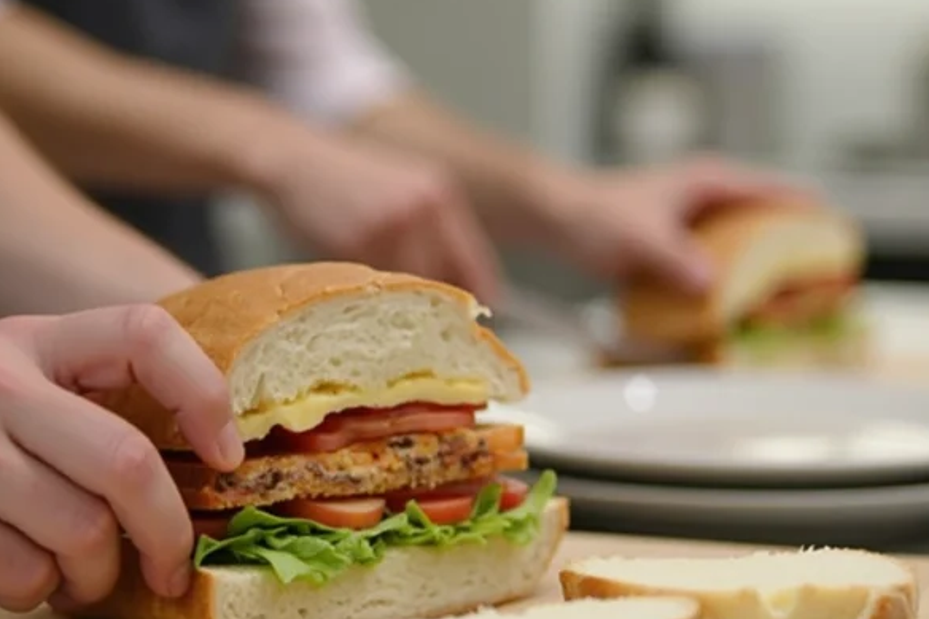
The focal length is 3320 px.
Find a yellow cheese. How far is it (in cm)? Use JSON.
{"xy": [353, 397], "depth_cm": 103.0}
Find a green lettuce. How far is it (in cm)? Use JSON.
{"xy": [371, 543], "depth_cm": 103.3}
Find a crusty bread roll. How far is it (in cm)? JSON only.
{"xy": [336, 600], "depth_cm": 102.4}
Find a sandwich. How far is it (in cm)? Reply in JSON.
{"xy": [342, 463], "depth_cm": 102.3}
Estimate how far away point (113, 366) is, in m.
0.969
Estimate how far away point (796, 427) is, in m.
1.367
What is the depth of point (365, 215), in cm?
155.8
